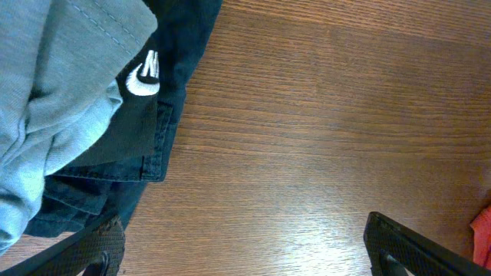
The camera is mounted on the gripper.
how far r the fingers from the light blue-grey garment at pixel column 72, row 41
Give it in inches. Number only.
3.6

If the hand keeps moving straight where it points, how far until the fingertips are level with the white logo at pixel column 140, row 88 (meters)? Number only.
0.058

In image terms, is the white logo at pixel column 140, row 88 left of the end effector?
yes

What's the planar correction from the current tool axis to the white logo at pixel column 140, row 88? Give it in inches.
left 2.1 and up 1.5

